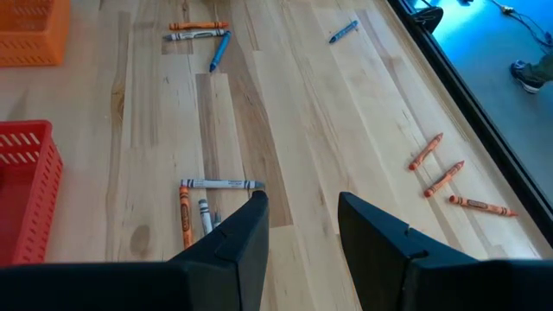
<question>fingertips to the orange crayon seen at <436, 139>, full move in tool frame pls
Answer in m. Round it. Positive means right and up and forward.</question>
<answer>(0.21, -0.06, 0.29)</answer>
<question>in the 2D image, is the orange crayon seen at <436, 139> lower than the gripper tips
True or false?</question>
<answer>false</answer>
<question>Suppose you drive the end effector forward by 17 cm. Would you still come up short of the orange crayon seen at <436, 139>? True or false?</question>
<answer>true</answer>
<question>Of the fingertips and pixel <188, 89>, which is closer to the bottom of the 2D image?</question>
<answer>the fingertips</answer>
